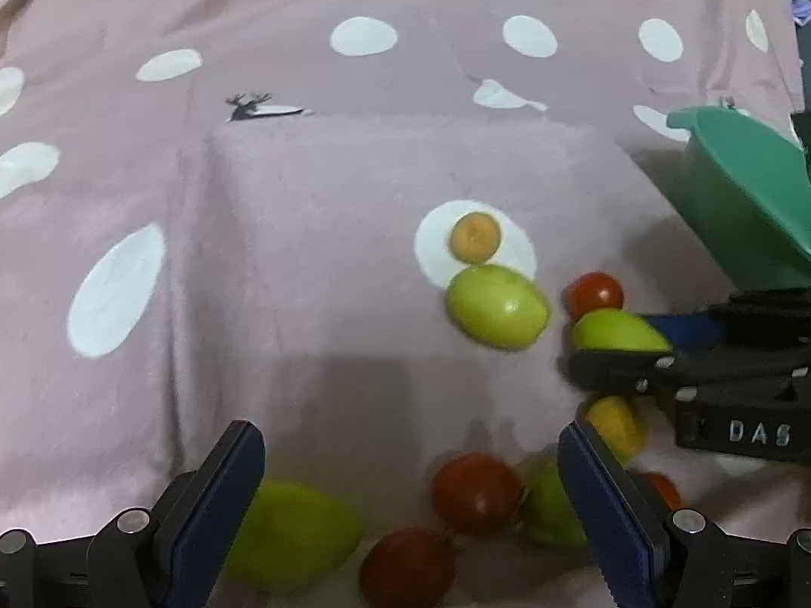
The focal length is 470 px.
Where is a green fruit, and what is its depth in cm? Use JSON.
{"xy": [494, 305], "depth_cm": 19.5}
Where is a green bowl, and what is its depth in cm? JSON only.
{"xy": [743, 188], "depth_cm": 20.0}
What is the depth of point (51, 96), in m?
0.315
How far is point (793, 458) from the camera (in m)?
0.094
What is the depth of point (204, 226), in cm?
20.4
